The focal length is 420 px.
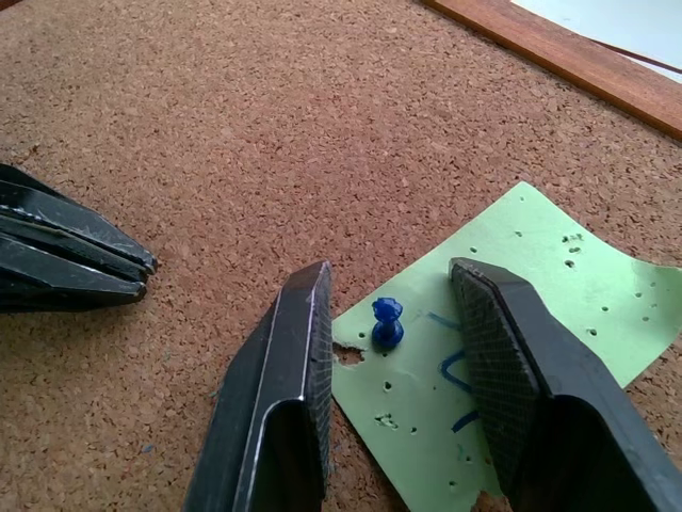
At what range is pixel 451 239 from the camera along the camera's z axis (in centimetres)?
11.1

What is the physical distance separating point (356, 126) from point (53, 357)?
0.353ft

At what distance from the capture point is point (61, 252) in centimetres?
9.9

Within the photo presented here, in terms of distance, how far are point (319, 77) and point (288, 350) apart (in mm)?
113

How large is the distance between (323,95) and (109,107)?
0.078 metres

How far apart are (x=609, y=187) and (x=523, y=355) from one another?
7.7cm

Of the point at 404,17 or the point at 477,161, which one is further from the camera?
the point at 404,17

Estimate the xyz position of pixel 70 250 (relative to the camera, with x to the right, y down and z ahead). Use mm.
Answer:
(-64, -2, 100)

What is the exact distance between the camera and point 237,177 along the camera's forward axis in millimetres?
129

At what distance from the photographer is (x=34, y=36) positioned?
17.4 cm

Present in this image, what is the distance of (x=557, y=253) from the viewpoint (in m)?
0.106

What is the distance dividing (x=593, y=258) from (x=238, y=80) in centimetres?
12.7

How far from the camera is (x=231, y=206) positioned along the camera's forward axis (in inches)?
4.88

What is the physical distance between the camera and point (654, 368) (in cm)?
9.1

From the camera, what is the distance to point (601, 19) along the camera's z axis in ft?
0.546

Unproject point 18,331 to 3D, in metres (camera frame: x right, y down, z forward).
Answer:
(-0.085, 0.020, 0.111)

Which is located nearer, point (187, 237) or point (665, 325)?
point (665, 325)

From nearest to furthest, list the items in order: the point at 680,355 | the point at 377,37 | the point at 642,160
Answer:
the point at 680,355
the point at 642,160
the point at 377,37

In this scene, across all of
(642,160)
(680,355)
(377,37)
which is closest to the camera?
(680,355)

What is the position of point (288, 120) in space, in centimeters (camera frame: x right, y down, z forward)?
(-1.6, -4.5, 13.8)

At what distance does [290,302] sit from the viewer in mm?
74

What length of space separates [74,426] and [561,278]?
0.402ft

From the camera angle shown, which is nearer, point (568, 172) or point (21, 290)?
point (21, 290)
